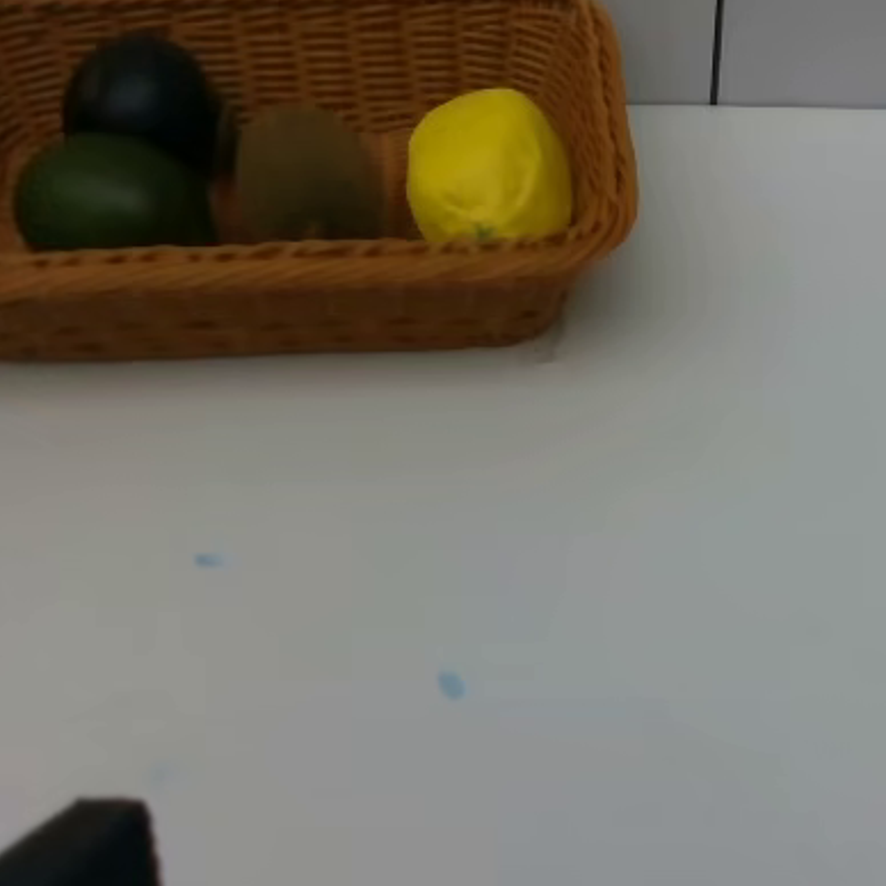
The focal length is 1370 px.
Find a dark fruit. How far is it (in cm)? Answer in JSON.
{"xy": [92, 190], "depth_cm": 46.7}
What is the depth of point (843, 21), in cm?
57.0
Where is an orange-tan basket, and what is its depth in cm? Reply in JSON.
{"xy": [373, 53], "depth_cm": 54.7}
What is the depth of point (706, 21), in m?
0.570
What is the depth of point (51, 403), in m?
0.474
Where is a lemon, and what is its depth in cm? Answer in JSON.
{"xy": [489, 176], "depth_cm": 46.1}
